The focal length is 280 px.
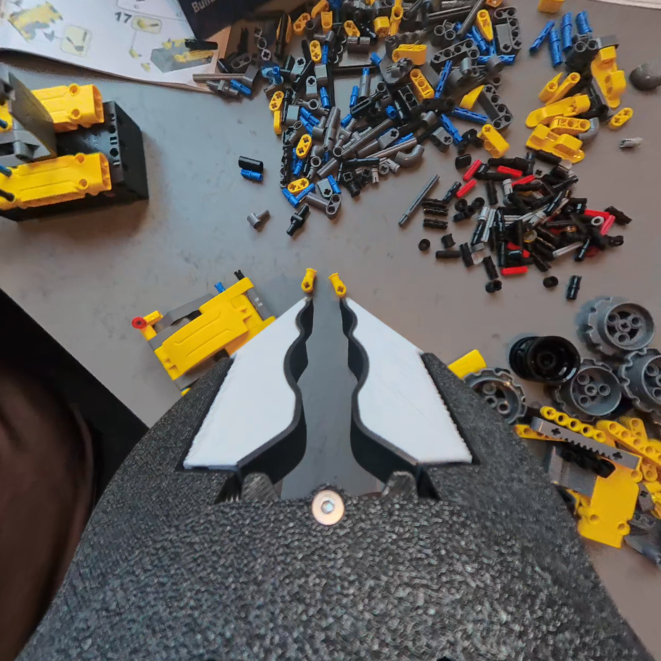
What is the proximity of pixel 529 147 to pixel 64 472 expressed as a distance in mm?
459

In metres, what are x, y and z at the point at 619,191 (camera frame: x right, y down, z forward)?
(0.199, -0.096, 0.191)

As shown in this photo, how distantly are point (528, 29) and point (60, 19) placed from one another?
0.343 meters

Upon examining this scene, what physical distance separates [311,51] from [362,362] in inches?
9.43

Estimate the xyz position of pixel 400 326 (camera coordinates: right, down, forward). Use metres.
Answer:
(0.049, -0.003, 0.194)

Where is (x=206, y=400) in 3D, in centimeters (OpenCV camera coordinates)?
(-3.5, 2.0, 7.8)

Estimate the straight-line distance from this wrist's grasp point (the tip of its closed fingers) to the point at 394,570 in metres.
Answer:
0.121

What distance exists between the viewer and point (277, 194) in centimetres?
20.3

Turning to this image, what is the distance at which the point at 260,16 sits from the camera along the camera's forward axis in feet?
0.677

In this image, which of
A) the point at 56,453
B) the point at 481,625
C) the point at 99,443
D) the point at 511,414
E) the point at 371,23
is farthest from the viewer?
the point at 99,443

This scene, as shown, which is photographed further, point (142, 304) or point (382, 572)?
point (142, 304)

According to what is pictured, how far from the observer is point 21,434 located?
0.767ft

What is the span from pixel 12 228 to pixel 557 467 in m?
0.420

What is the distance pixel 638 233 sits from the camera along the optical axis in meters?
0.189

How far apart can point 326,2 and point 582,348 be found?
0.302m

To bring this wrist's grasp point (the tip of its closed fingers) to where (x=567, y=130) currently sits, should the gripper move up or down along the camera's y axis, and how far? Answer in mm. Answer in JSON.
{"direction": "up", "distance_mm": 122}

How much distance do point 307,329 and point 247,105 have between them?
18.9 centimetres

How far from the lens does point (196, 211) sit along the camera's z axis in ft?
0.672

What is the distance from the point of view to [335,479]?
7.49 inches

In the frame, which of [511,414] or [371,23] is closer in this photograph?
[511,414]

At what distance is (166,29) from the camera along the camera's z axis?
8.29 inches

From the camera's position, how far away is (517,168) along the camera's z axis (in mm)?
191

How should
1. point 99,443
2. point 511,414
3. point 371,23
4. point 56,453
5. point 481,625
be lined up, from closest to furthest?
point 481,625
point 511,414
point 371,23
point 56,453
point 99,443

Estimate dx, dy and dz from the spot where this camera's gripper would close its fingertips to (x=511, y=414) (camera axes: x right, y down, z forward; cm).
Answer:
(11.1, 6.5, 1.7)

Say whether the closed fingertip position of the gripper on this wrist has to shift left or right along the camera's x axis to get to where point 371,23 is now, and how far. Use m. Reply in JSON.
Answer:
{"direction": "right", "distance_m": 0.030}

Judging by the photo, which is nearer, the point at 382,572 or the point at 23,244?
the point at 382,572

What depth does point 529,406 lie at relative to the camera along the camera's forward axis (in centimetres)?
18.5
